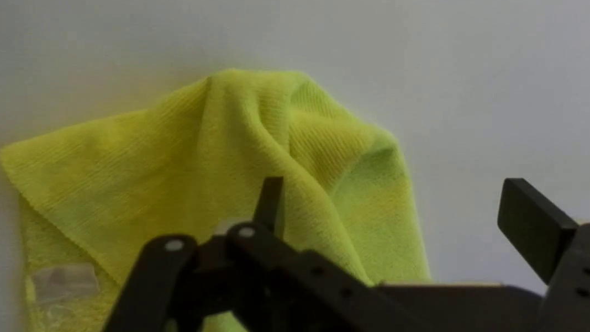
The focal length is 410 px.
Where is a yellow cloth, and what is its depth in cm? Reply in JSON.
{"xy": [135, 176], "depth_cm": 19.8}
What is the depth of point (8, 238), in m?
0.230
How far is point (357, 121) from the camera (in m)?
0.202
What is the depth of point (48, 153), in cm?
19.9
